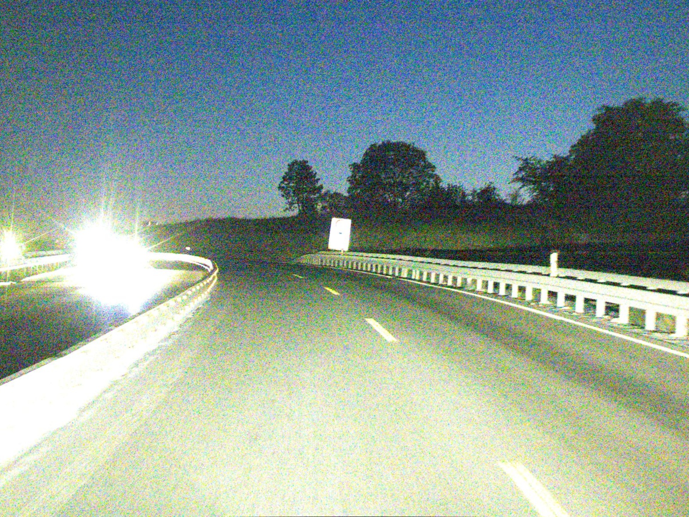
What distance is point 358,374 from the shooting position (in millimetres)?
16467

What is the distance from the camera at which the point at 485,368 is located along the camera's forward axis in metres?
17.7

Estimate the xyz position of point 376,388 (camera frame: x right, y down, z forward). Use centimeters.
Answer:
(32, 131, 1492)

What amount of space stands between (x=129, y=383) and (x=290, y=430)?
407cm

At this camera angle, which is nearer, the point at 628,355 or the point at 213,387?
the point at 213,387

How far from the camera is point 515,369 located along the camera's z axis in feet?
57.7

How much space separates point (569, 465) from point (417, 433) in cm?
174

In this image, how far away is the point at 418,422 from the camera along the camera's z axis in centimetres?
1236

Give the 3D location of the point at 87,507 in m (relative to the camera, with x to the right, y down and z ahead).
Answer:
(-1.45, 1.40, 8.33)

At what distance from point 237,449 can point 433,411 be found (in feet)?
10.1

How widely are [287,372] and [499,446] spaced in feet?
20.2

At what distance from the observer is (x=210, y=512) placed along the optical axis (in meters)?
8.17

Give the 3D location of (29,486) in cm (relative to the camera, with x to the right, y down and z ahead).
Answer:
(-192, 138, 900)

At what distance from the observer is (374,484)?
9.20 m

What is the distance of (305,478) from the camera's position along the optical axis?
30.5 feet

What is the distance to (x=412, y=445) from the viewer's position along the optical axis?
35.9 ft

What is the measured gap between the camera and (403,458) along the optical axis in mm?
10283

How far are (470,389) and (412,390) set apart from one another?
26.3 inches

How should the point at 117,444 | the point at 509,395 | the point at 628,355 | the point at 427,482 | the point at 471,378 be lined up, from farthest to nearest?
the point at 628,355 → the point at 471,378 → the point at 509,395 → the point at 117,444 → the point at 427,482

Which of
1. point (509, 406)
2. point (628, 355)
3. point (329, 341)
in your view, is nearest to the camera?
point (509, 406)

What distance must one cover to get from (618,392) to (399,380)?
239 centimetres

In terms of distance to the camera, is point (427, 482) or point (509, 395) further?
point (509, 395)
